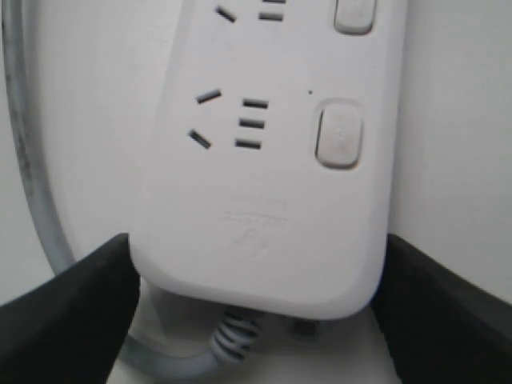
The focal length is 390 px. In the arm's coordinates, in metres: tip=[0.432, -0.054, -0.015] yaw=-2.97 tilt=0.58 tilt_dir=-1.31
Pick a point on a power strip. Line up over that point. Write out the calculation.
Power strip: pixel (263, 199)
Where the gripper would land: (260, 279)
Offset right in the picture ≈ 0.003 m
Offset up in the picture ≈ 0.021 m
Picture right, in the arm's axes = (cos(yaw), sin(yaw)) = (cos(-2.97), sin(-2.97)) = (-0.985, -0.171)
Picture up, in the arm's axes = (-sin(yaw), cos(yaw)) = (0.171, -0.985)
Move = offset right × picture right + offset up × picture up = 0.003 × (-0.985, -0.171) + 0.021 × (0.171, -0.985) = (0.001, -0.021) m
New position = tip + move = (0.432, -0.054) + (0.001, -0.021) = (0.433, -0.075) m
Distance to move = √(0.001² + (-0.021)²) = 0.021 m
Lined up before the move (within 0.02 m)? 0.021 ≥ 0.02, so no
